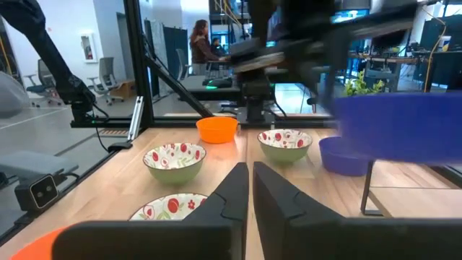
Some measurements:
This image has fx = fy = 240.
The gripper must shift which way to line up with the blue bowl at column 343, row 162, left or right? right
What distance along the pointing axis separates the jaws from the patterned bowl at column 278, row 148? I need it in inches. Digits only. 13.3
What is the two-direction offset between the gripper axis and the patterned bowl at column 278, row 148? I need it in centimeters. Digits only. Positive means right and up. (+8.8, -14.3)
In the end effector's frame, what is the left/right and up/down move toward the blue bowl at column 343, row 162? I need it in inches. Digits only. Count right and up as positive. (+8.3, -6.3)
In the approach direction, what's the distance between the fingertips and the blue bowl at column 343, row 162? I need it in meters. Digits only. 0.308
